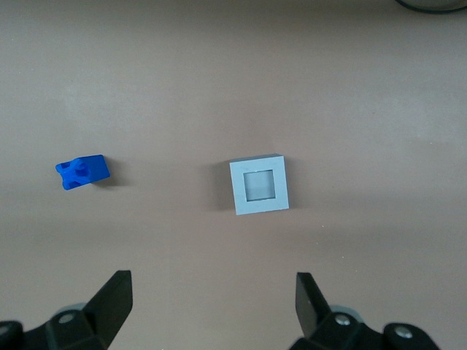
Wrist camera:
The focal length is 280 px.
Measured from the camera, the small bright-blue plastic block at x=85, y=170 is 474 millimetres away.
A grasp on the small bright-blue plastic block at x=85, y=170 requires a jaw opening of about 45 millimetres.
